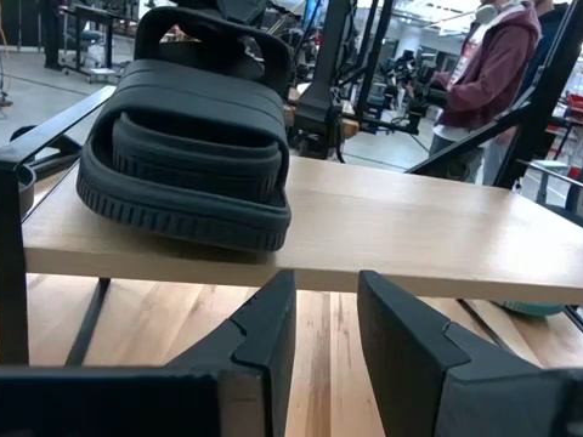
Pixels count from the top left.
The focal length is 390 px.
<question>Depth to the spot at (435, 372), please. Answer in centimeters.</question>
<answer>Its depth is about 6.0 centimeters.</answer>
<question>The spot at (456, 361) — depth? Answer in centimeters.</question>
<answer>About 6.0 centimeters.</answer>
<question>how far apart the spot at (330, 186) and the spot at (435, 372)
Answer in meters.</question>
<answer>That's roughly 0.228 meters.</answer>
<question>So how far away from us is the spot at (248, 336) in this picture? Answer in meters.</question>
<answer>0.067 meters.</answer>
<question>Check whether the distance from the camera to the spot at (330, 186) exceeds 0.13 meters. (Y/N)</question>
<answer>Y.</answer>
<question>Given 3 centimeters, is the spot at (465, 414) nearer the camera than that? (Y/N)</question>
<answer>N.</answer>
